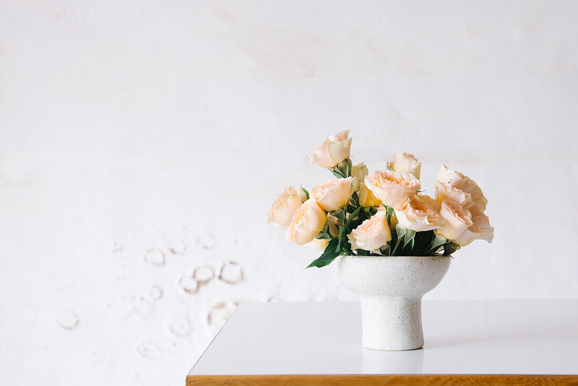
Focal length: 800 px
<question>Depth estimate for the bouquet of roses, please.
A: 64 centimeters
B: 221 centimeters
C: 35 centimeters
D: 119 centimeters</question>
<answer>D: 119 centimeters</answer>
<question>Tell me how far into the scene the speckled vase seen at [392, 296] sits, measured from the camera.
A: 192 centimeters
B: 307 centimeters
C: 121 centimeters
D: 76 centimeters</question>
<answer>C: 121 centimeters</answer>
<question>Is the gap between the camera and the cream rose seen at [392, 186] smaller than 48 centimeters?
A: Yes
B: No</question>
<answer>B: No</answer>
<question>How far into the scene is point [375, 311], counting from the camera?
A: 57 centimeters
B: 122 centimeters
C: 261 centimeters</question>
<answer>B: 122 centimeters</answer>
